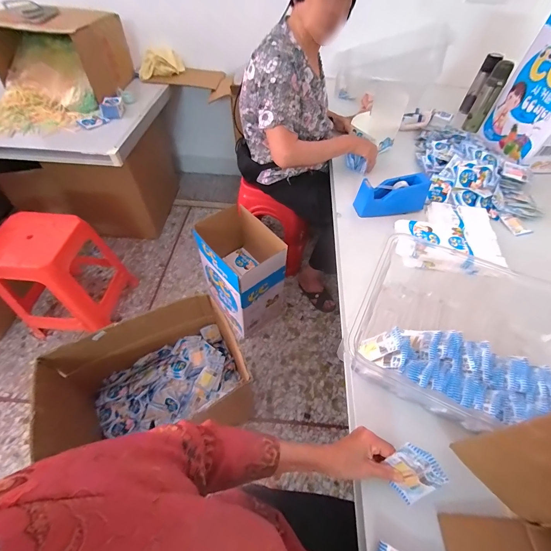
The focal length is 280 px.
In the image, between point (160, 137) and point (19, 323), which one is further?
point (160, 137)

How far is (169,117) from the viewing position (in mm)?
1717

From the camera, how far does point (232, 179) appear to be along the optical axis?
200.1 centimetres

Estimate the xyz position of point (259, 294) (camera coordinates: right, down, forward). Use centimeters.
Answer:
(-6.4, 7.4, 112.5)

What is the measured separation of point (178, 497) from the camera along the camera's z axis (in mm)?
212

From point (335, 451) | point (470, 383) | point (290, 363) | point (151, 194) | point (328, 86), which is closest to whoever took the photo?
point (335, 451)

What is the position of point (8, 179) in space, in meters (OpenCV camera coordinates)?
(-1.191, -0.428, 1.270)

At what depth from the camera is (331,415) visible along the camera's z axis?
114.4 cm

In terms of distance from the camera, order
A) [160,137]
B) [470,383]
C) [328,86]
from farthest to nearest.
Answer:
[160,137], [328,86], [470,383]

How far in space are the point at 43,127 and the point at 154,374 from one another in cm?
104.8

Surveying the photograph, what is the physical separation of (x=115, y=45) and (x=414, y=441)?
177.0cm

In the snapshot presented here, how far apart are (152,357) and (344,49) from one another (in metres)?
1.758

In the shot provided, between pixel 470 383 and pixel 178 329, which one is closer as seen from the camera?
pixel 470 383

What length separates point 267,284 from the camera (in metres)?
1.112

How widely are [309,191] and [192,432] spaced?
0.924 meters

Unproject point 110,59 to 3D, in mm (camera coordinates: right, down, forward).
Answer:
(-715, -938, 1235)

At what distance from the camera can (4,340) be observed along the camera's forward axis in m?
1.259

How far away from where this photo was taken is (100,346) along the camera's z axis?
92.3 centimetres

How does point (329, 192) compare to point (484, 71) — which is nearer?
point (329, 192)

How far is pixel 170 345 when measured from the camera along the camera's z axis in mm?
1106

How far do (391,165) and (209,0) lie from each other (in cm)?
130.6

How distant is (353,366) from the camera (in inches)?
21.63

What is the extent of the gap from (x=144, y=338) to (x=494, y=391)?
995 millimetres
